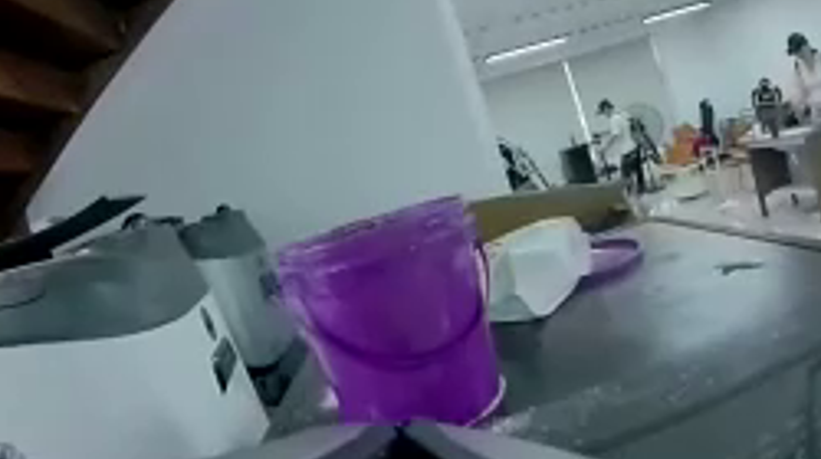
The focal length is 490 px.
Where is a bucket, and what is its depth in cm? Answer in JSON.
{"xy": [395, 313], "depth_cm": 33.7}
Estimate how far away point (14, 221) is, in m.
1.60
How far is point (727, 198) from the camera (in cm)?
416.0
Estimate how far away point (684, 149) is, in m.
4.22
